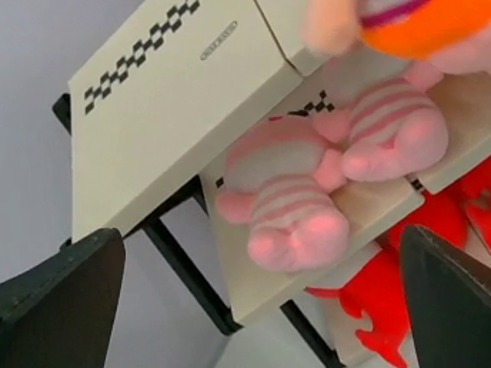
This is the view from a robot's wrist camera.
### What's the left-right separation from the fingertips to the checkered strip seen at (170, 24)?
3 inches to the left

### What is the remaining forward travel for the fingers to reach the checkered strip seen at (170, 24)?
Roughly 14 inches

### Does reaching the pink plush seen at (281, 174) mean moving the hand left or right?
Right

